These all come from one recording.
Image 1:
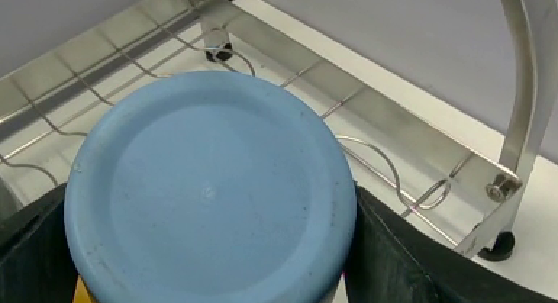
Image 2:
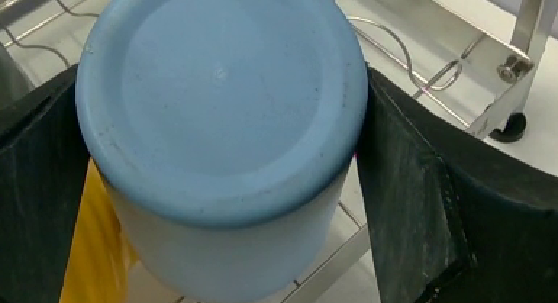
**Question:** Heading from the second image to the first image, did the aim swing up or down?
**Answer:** up

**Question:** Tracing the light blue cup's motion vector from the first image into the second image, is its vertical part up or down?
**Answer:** up

